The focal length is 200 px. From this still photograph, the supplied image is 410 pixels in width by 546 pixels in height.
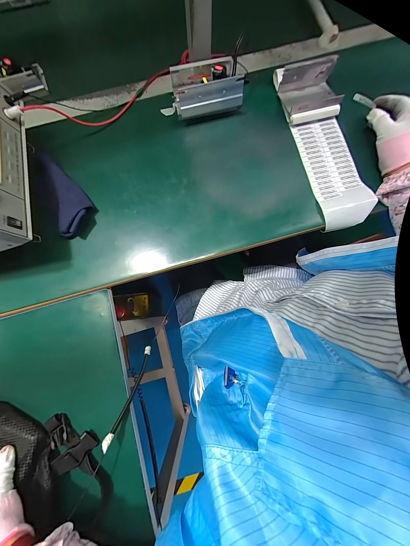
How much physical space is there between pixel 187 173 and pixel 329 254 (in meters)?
0.32

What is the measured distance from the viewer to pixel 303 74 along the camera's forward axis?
0.42 metres

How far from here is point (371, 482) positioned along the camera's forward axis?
9.4cm

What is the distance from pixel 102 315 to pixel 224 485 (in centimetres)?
33.1

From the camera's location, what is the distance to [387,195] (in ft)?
1.28

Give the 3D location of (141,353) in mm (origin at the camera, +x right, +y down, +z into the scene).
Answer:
(-273, 347, 862)

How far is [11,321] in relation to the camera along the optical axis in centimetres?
38.3

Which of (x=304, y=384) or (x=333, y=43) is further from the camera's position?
(x=333, y=43)

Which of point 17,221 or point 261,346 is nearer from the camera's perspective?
point 261,346

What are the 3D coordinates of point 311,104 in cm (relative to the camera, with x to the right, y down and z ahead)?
(22.1, -34.9, 41.6)

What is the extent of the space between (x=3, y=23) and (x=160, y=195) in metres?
0.71

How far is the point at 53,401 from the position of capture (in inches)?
14.10

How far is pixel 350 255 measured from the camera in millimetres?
259

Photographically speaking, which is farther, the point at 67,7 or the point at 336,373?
the point at 67,7

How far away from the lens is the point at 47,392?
1.187ft

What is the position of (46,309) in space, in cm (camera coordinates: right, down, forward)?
(-30.4, 6.9, 38.5)

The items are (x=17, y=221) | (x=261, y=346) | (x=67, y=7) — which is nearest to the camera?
(x=261, y=346)

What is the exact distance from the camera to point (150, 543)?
1.032ft

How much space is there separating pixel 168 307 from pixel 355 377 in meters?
1.03

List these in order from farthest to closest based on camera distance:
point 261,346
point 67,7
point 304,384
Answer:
1. point 67,7
2. point 261,346
3. point 304,384

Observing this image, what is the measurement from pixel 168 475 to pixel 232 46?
1297 millimetres

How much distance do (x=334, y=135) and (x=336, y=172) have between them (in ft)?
0.29

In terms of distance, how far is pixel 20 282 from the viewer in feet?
1.29
